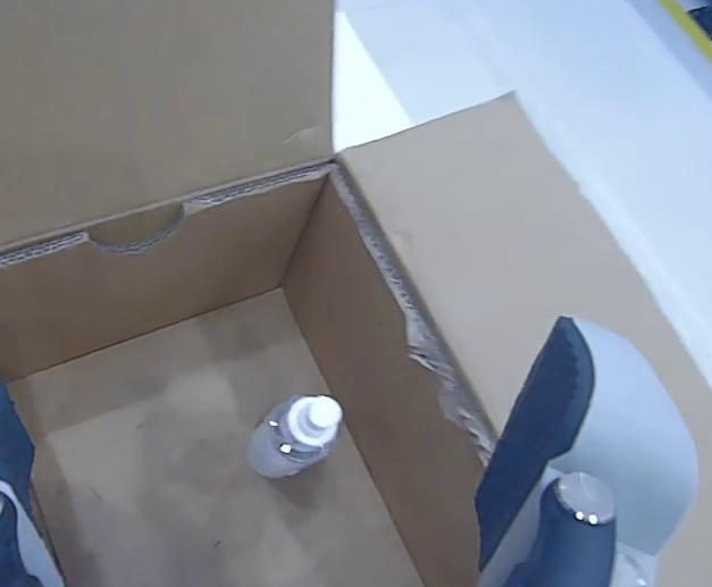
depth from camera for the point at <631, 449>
8.4 centimetres from the camera.
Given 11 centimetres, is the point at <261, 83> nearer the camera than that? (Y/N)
N.
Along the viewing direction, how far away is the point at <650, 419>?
Its depth is about 8.6 centimetres.
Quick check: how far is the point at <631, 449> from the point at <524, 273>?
Looks like 22.7 centimetres.
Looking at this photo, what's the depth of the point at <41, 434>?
Depth: 34.2 centimetres.
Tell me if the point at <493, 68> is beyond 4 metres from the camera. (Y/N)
N.
